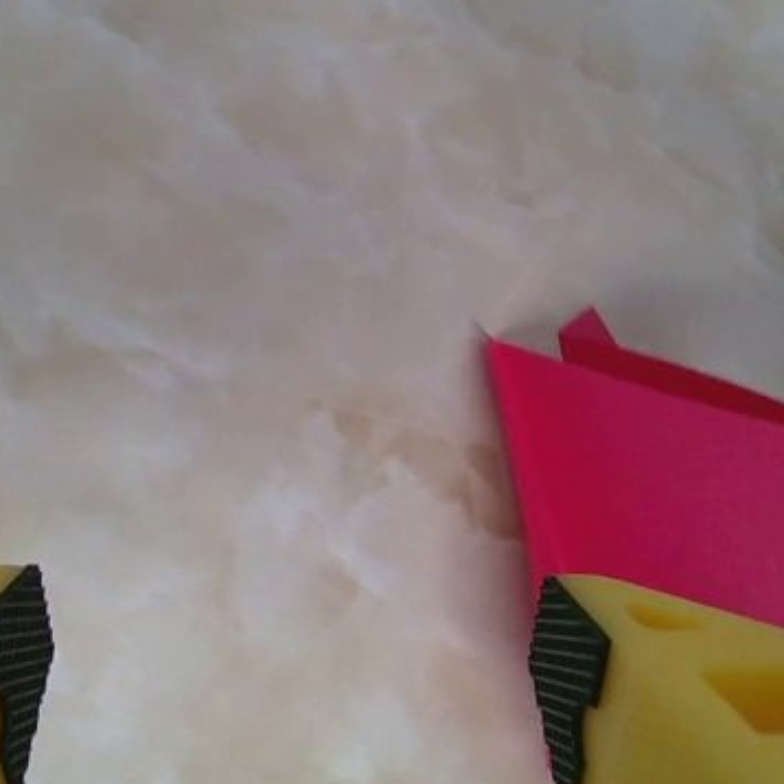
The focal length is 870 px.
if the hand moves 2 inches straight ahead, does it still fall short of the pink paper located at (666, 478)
Yep.
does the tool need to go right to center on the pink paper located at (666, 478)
Yep.
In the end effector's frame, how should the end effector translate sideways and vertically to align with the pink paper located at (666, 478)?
3.3 inches to the right; 2.0 inches down.
